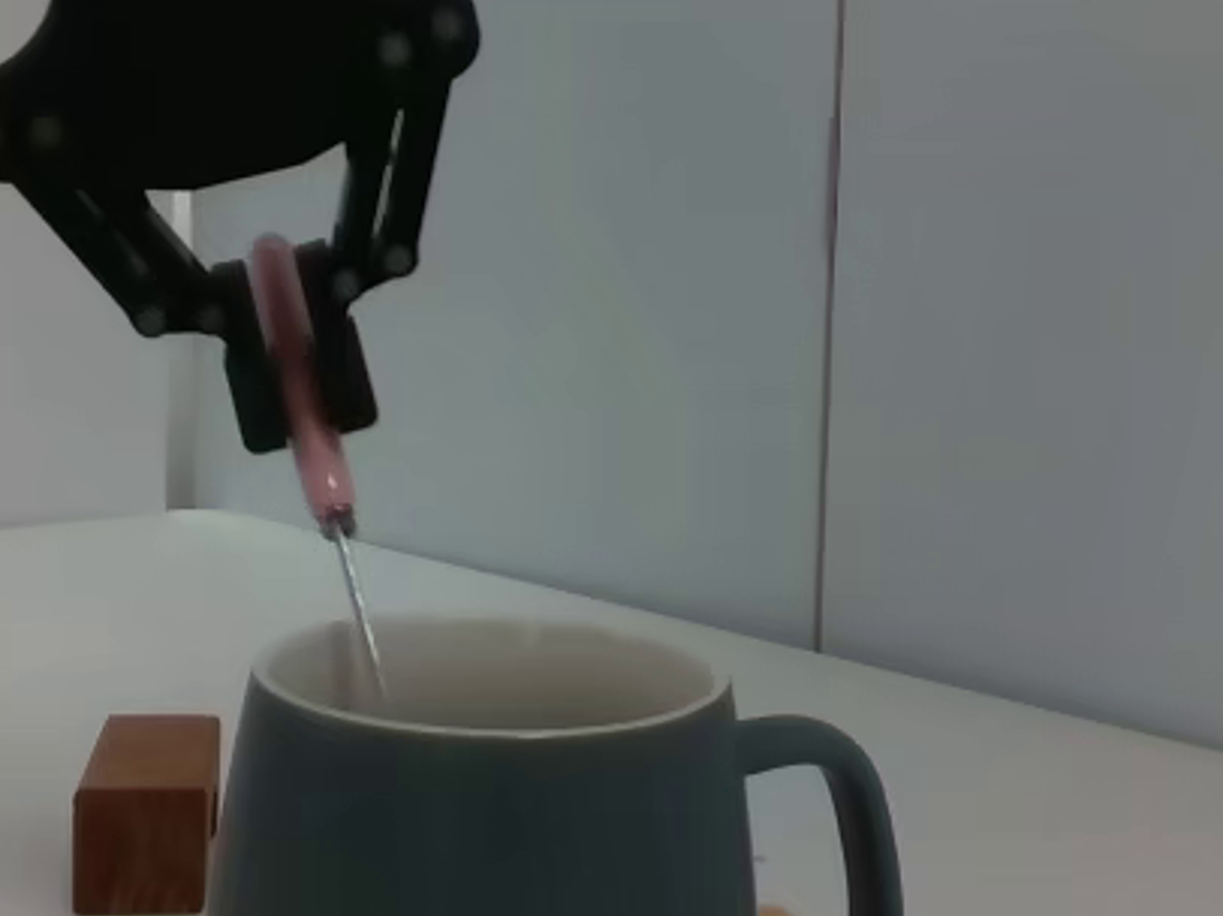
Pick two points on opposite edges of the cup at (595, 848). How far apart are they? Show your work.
Actual size ≈ 12.2 cm
Endpoints: (215, 848), (896, 848)
Apparent size = 896 − 215 = 681 px
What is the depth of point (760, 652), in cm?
71.7
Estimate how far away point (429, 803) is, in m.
0.259
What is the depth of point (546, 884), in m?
0.257
